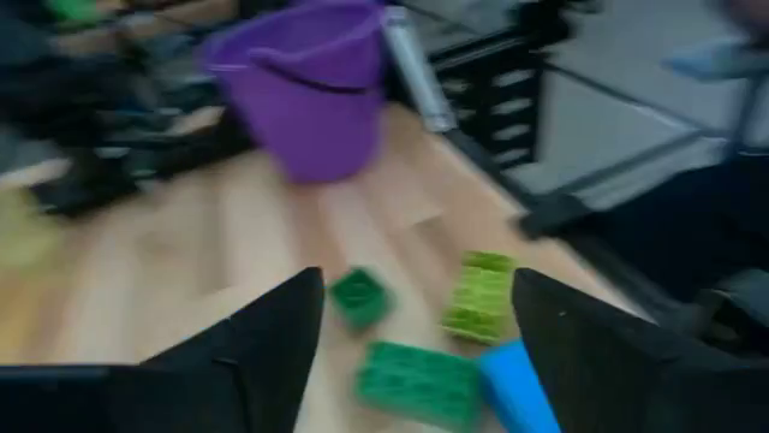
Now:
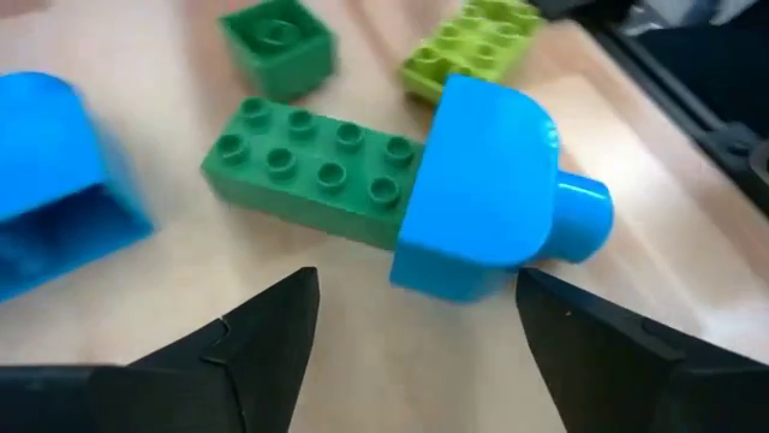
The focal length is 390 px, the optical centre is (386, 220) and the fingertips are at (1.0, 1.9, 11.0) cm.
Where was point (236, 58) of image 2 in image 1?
[336, 308]
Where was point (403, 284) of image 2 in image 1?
out of view
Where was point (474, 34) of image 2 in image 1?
[477, 286]
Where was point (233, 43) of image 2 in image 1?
[336, 302]
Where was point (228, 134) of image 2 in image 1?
[368, 367]
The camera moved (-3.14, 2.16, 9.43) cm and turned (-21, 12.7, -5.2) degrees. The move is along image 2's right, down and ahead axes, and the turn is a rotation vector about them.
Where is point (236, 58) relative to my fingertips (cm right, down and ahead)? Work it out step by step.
In image 1: (336, 308)
Lens distortion: small
Without the rotation = (336, 308) rotated by (21, -12.7, 5.2) degrees = (243, 154)
Disparity in y = 154 - 58 = 96 px
Pixels from centre = 154 - 220 = -66 px
Depth = (focal length * move down - pixels from centre * move ahead) / disparity = (390 * 2.16 - (-66) * 9.43) / 96 = (842.4 - (-622.38)) / 96 = 1464.78 / 96 = 15.3 cm
Right of the camera = (x - centre x) * depth / focal length = (236 - 386) * 15.3 / 390 = -5.9 cm
Down from the camera = (y - centre y) * depth / focal length = (58 - 220) * 15.3 / 390 = -6.4 cm
From the fingertips = (right, down, depth) - fingertips = (-5.9, -6.4, 15.3) - (1.0, 1.9, 11.0) = (-6.9, -8.3, 4.3) cm
Would the fingertips close on that exact spot? no
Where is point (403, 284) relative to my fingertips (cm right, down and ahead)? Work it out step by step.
In image 1: out of view, so can't triangulate
Depth by eye: about 11.3 cm
Right of the camera = (x - centre x) * depth / focal length = (403 - 386) * 11.3 / 390 = 0.5 cm
Down from the camera = (y - centre y) * depth / focal length = (284 - 220) * 11.3 / 390 = 1.9 cm
From the fingertips = (right, down, depth) - fingertips = (0.5, 1.9, 11.3) - (1.0, 1.9, 11.0) = (-0.5, 0.0, 0.3) cm
Would the fingertips close on that exact spot? yes
